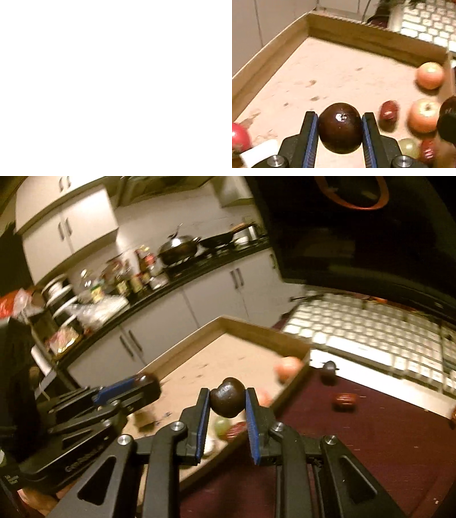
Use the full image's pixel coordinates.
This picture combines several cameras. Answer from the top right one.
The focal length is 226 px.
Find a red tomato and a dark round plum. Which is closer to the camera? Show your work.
Red tomato: pixel (232, 137), depth: about 15.7 cm
Dark round plum: pixel (340, 132), depth: about 10.4 cm
Compare the depths: 10.4 < 15.7
Closer: dark round plum
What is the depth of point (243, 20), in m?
1.019
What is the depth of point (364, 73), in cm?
26.7
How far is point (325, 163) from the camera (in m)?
0.174
